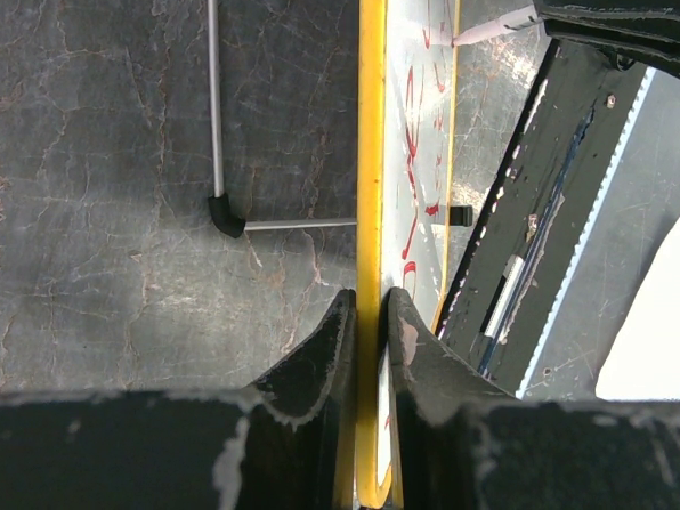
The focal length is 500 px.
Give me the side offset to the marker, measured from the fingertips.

75 millimetres to the right

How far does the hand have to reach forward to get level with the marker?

162 millimetres

